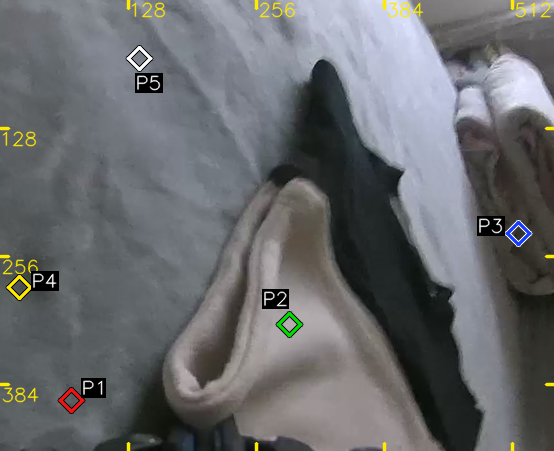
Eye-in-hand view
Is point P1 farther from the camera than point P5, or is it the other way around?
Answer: Point P5, it's more distant.
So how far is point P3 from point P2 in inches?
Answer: The distance is about 43.0 inches.
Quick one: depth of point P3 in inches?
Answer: Close to 43.7 inches.
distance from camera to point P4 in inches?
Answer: Its depth is about 4.6 inches.
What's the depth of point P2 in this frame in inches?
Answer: It's about 8.0 inches away.
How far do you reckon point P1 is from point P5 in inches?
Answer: My estimate is 5.5 inches.
